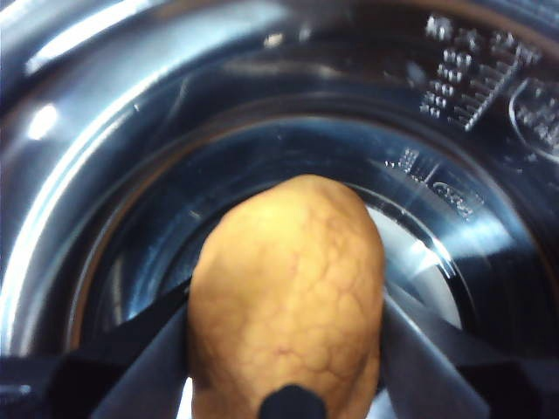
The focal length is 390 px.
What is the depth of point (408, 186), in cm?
15.9
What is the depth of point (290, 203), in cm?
9.9
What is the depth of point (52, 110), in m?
0.124
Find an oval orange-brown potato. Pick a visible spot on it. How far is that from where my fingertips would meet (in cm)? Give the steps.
Where the fingertips would meet: at (286, 284), depth ≈ 13.4 cm
Oval orange-brown potato: at (286, 303), depth ≈ 8.6 cm
Forward = object depth - fingertip depth = 8.6 - 13.4 = -4.8 cm
Right of the fingertips ≈ 0.0 cm
Down from the fingertips ≈ -0.5 cm
Distance = √(forward² + right² + down²) = √((-4.8)² + 0.0² + (-0.5)²) = 4.8 cm
